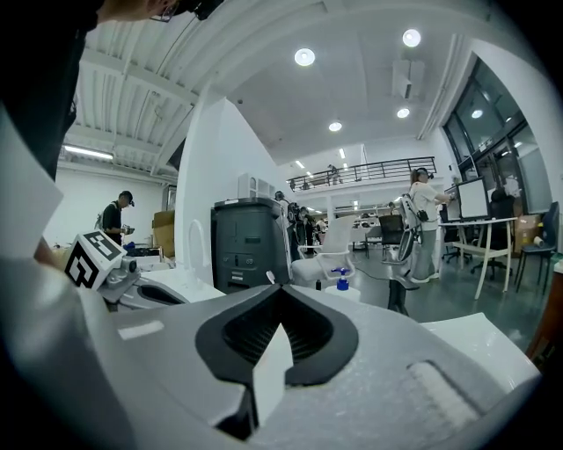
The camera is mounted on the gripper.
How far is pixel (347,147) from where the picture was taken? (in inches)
210.2 inches

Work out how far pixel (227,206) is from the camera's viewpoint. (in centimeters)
101.1 centimeters

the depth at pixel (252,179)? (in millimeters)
2557 millimeters

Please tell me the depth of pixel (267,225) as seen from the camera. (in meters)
0.993 meters

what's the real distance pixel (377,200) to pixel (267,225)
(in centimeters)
570.6 centimeters

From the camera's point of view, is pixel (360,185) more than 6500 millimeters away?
nope

